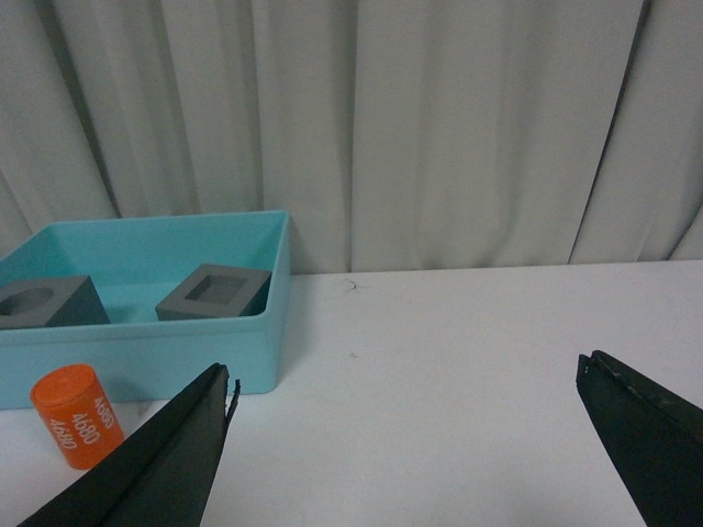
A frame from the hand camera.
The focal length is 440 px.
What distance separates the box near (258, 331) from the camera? 38.7 cm
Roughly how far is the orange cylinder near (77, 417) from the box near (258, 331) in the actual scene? 15.4 cm
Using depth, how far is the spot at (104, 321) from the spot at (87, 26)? 32.2 cm
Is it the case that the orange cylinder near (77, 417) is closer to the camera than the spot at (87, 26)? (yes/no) yes
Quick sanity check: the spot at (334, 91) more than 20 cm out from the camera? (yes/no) yes
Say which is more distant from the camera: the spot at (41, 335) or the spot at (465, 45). the spot at (465, 45)
